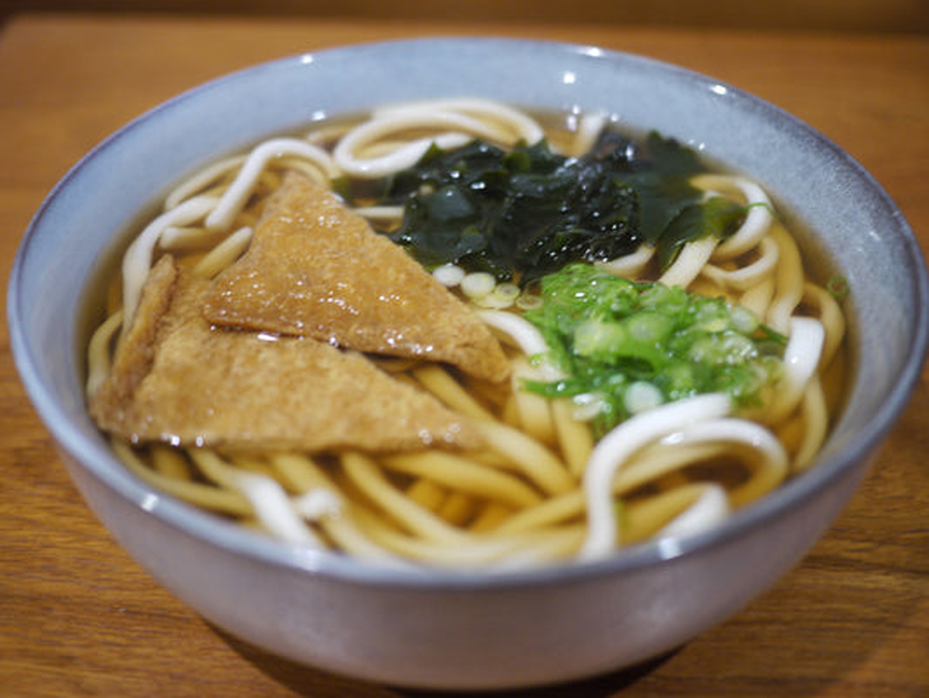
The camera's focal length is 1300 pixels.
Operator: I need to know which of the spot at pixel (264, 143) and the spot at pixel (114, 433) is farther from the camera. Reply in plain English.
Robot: The spot at pixel (264, 143) is the more distant one.
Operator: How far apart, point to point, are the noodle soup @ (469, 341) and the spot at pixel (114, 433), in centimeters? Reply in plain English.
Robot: approx 7.6 centimeters
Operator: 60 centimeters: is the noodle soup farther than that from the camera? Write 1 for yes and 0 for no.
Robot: 0
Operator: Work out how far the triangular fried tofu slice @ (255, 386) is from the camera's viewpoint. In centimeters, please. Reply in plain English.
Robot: Estimated at 26.0 centimeters.
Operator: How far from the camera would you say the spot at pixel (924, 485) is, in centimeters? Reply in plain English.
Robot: About 27.7 centimeters from the camera.
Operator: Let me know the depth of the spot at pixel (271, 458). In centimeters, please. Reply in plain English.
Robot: Maybe 25.9 centimeters.
